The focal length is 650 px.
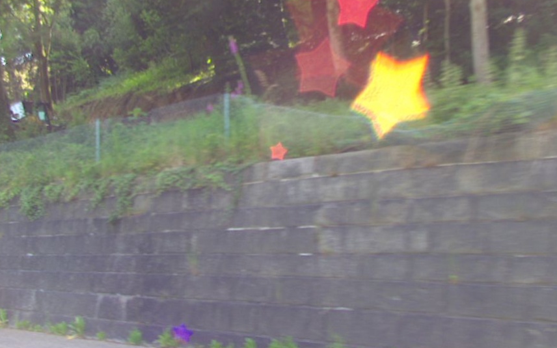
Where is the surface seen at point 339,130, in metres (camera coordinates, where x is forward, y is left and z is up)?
(8.15, -0.74, 0.51)

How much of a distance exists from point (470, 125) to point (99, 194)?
5.80 m

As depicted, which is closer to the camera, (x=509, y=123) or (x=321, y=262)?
(x=509, y=123)

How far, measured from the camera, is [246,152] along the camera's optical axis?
8864mm

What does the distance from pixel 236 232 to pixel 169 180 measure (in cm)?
155

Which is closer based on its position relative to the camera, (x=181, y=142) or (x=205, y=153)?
(x=205, y=153)

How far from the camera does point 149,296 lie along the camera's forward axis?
893cm

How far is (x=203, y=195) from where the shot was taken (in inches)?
348

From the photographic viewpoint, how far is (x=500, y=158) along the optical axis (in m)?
6.53

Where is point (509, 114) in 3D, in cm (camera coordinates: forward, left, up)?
(667, -225, 55)

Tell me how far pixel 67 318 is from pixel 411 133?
19.7 ft

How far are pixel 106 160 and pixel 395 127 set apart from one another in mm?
5720

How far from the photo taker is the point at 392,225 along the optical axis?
706cm

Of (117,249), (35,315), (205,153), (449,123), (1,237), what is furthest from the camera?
(1,237)

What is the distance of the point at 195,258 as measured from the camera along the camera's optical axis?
8640 millimetres

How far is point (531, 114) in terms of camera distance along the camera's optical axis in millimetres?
6508

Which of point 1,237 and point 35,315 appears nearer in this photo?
point 35,315

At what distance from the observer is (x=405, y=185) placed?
23.2 feet

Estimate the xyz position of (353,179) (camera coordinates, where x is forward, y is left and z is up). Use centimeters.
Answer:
(750, -84, -8)

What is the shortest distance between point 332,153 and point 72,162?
19.5ft

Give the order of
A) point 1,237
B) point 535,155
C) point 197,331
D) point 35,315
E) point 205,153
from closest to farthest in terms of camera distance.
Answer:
point 535,155
point 197,331
point 205,153
point 35,315
point 1,237

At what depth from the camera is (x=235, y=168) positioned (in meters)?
8.76

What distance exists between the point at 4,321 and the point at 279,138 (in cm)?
604
